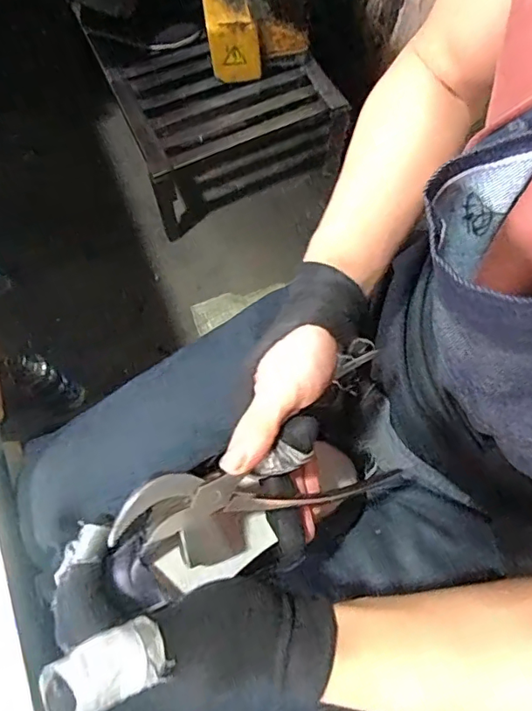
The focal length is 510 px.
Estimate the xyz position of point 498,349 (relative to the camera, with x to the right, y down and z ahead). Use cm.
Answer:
(12.6, -0.4, 27.2)

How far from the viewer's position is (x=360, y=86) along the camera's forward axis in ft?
3.901

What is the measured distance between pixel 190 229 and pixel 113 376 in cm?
40.8

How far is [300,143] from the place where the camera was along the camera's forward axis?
1.301 metres

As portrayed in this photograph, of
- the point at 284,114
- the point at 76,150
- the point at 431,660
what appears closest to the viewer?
the point at 431,660

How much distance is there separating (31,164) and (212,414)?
3.330 feet

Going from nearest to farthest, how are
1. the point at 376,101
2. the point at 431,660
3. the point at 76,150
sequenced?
the point at 431,660, the point at 376,101, the point at 76,150

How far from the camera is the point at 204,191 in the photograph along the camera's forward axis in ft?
4.161

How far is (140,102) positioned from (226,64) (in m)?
0.206

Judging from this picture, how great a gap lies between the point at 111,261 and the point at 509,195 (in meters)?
1.132

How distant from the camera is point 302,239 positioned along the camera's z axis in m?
1.290

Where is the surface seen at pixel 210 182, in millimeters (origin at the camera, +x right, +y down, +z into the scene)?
(-146, -451, 1273)

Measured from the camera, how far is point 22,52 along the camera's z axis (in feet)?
3.311

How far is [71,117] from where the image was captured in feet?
3.778

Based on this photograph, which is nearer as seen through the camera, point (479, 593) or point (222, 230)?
point (479, 593)

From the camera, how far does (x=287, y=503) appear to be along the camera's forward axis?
0.318m

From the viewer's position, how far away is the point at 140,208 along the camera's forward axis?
4.095 ft

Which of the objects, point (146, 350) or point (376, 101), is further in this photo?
point (146, 350)

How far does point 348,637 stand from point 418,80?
36.7 cm

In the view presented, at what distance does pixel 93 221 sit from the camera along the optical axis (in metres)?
1.225

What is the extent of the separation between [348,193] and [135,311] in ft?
2.940

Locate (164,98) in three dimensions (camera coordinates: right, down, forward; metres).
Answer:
(-0.227, -0.573, 1.076)

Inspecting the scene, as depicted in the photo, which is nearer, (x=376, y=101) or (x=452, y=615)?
(x=452, y=615)
